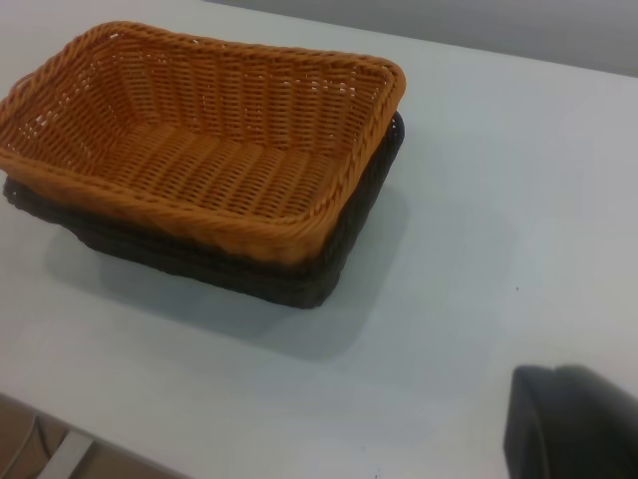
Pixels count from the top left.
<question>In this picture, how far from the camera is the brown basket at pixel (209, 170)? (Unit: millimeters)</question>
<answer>It's roughly 513 mm from the lens.</answer>
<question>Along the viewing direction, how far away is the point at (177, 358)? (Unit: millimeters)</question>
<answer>429 mm or so.</answer>
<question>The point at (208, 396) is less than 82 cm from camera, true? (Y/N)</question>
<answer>Y</answer>
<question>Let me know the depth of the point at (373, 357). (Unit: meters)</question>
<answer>It's roughly 0.419 m from the lens.</answer>
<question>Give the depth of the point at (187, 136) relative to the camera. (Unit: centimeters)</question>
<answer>Roughly 54.2 cm.</answer>
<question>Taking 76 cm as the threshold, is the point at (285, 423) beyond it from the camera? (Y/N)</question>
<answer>N</answer>
